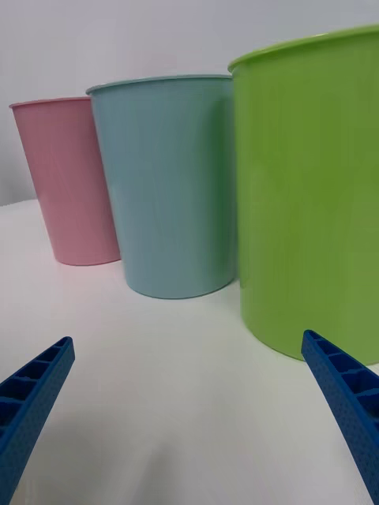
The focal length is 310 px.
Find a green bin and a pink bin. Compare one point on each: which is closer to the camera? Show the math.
Green bin: pixel (316, 196), depth ≈ 19.7 cm
Pink bin: pixel (74, 181), depth ≈ 40.9 cm
Comparison: 19.7 < 40.9
Answer: green bin
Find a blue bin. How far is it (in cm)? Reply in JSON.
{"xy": [166, 190], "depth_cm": 30.5}
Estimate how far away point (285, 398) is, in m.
0.220
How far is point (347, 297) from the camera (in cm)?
21.5
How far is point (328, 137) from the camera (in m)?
0.182
